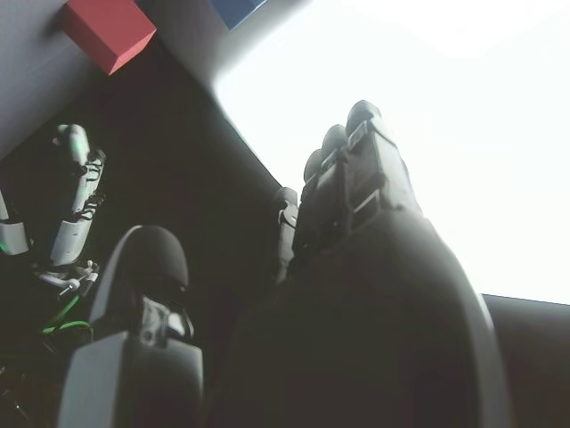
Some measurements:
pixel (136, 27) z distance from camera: 32.6 cm
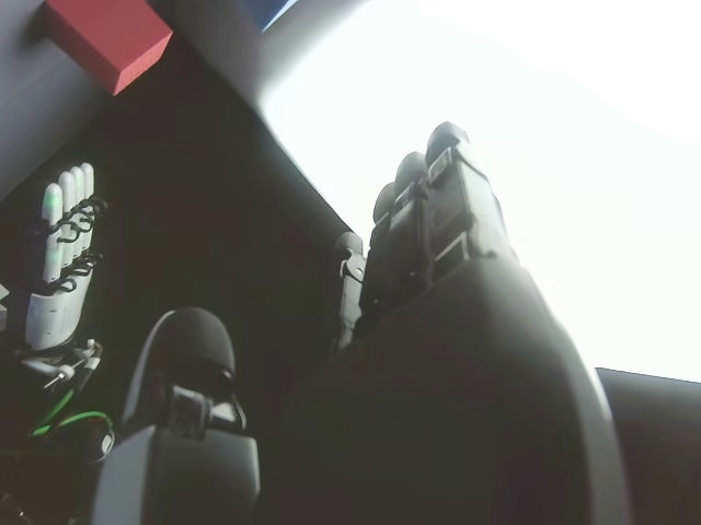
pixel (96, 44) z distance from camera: 27.4 cm
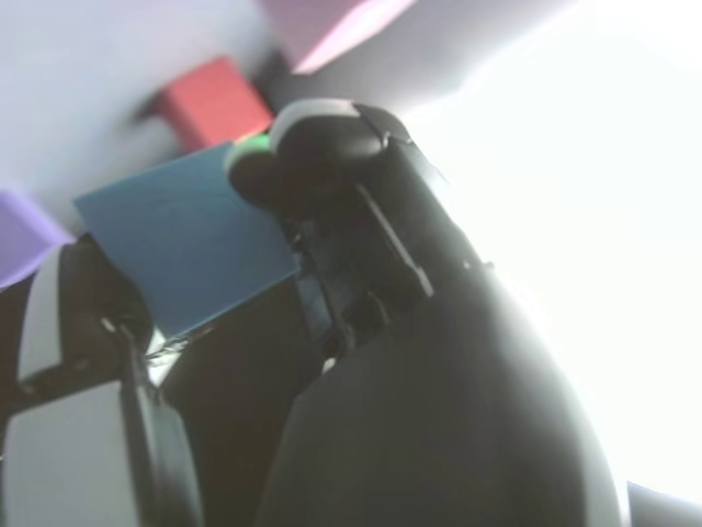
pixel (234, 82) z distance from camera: 31.6 cm
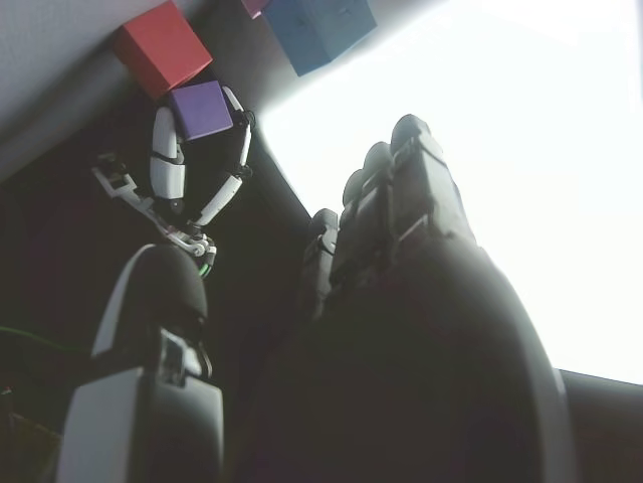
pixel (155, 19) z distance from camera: 32.7 cm
